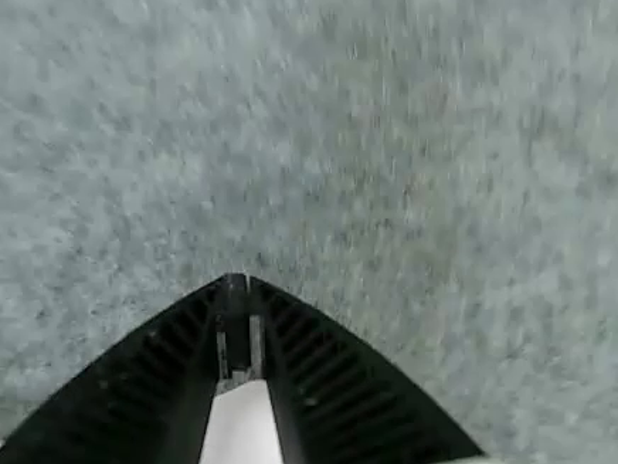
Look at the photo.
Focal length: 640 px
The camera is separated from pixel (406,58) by 19.7cm.
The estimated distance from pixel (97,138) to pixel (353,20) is 8.4cm.
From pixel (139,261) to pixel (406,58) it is 10.1cm.
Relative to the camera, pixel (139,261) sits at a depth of 16.2cm.
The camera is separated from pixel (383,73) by 19.3cm.
